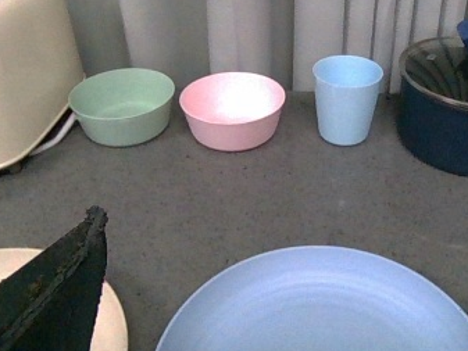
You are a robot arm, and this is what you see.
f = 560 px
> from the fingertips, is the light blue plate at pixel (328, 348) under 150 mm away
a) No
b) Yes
a) No
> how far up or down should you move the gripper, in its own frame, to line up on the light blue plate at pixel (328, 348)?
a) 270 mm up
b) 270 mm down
b) 270 mm down
